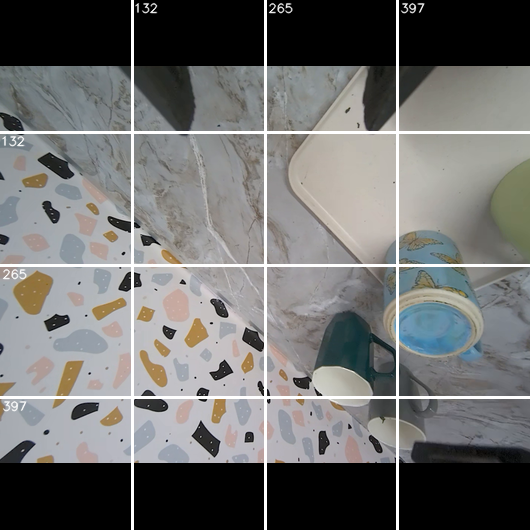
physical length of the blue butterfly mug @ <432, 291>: 13.4cm
